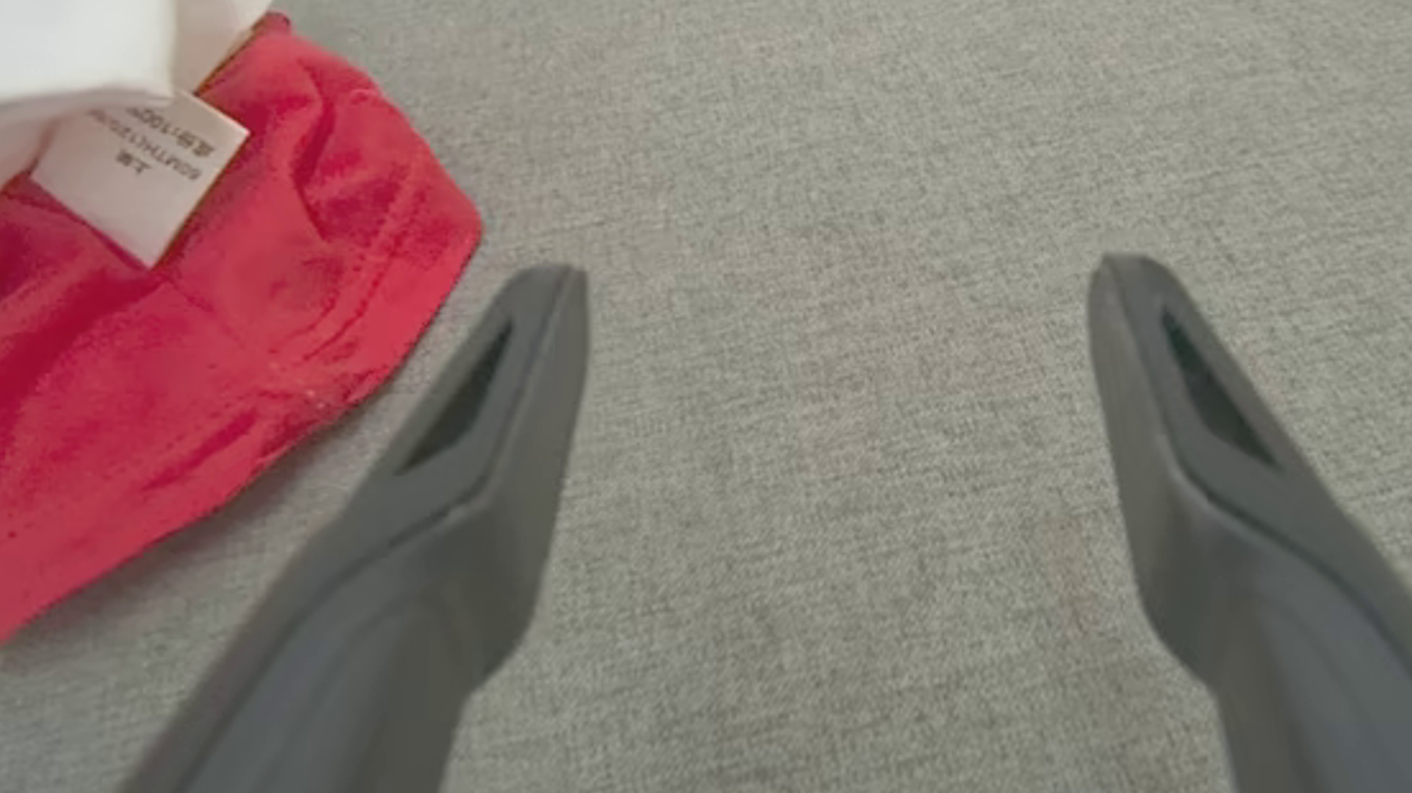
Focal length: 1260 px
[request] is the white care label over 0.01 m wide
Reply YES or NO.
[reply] YES
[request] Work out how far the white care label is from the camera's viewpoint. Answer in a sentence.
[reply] I'd estimate 0.208 m.
